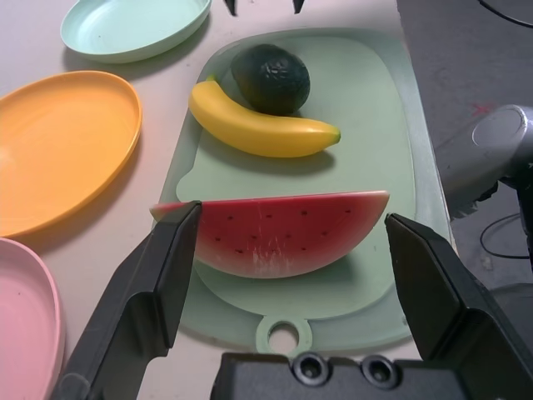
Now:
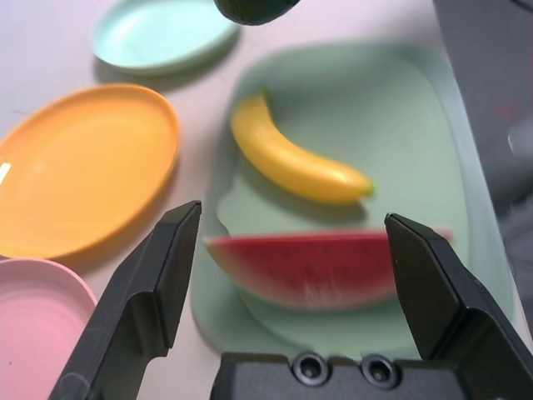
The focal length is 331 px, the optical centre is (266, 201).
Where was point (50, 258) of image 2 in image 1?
[10, 236]
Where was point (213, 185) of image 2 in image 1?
[175, 165]
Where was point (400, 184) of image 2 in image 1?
[354, 160]
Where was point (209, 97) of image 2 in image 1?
[175, 83]
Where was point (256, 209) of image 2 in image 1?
[215, 187]
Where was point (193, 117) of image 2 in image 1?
[159, 102]
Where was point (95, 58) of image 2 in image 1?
[65, 49]
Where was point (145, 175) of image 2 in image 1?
[108, 157]
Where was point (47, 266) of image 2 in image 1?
[2, 244]
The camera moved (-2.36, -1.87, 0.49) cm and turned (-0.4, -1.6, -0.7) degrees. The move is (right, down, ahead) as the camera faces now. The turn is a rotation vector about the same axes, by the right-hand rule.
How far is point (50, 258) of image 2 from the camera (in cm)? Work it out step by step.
Match in image 1: (10, 236)
Lens distortion: small
With the camera's turn undone = (10, 236) rotated by (0.4, 1.6, 0.7) degrees = (24, 230)
Shift in y = 230 - 258 = -28 px
Pixels from centre = 230 - 201 = 29 px
Depth = (focal length × move down - pixels from centre × move ahead) / shift = (331 × (-1.87) - 29 × 0.49) / (-28) = (-618.97 - 14.21) / (-28) = -633.18 / (-28) = 22.6 cm
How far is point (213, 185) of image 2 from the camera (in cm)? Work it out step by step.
Match in image 1: (175, 165)
Lens distortion: small
With the camera's turn undone = (175, 165) rotated by (0.4, 1.6, 0.7) degrees = (185, 162)
Shift in x = 185 - 213 = -28 px
Pixels from centre = 185 - 266 = -81 px
Depth = (focal length × move right - pixels from centre × move ahead) / shift = (331 × (-2.36) - (-81) × 0.49) / (-28) = (-781.16 - (-39.69)) / (-28) = -741.47 / (-28) = 26.5 cm
